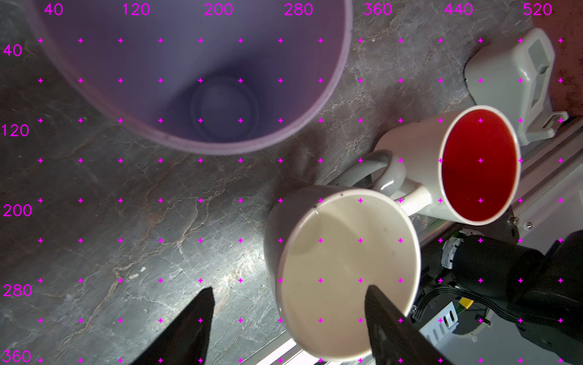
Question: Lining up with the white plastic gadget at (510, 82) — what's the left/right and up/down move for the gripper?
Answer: right 24.2 cm, up 7.8 cm

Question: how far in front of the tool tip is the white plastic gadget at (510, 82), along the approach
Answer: 17.7 cm

